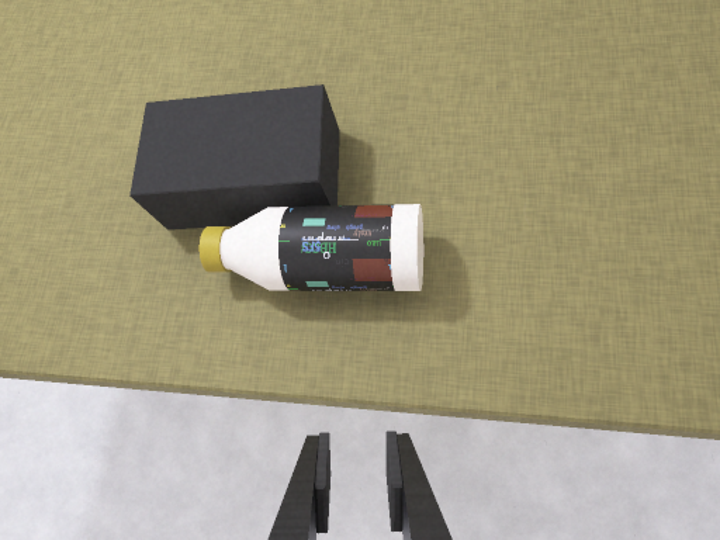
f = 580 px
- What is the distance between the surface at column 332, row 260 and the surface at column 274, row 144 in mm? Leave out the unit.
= 88
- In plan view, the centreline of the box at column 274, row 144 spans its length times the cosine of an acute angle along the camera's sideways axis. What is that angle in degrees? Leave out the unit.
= 1
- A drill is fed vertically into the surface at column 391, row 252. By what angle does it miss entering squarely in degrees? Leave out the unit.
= 29
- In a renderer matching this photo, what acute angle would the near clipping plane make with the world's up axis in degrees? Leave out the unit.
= 67
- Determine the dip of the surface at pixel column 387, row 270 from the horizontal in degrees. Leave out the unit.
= 53
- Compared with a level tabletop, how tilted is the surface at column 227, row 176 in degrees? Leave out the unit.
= 0
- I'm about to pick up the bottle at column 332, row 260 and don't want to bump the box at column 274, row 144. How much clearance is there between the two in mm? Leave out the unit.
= 5
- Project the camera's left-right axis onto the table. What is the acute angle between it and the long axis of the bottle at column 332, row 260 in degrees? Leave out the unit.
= 4
